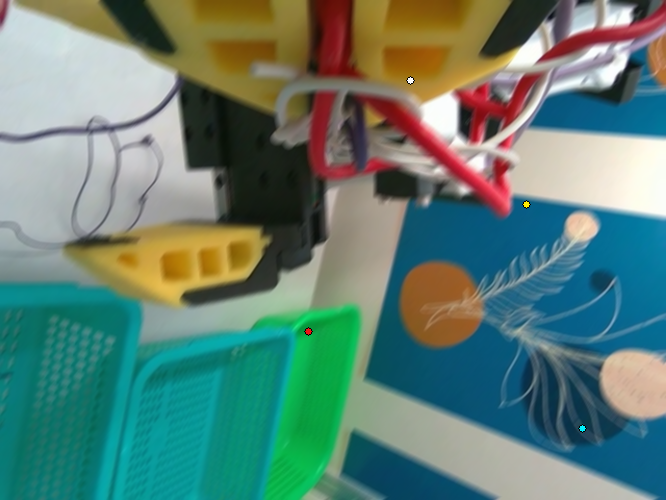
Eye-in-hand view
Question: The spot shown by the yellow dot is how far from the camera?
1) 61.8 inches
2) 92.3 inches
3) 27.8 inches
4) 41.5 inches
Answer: 3

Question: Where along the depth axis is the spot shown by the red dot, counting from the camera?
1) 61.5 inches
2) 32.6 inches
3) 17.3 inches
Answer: 2

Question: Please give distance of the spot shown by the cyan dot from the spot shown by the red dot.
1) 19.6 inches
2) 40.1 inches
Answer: 1

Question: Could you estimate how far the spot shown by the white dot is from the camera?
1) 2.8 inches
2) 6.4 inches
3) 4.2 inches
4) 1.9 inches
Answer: 1

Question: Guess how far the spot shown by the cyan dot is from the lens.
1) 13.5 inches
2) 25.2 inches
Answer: 2

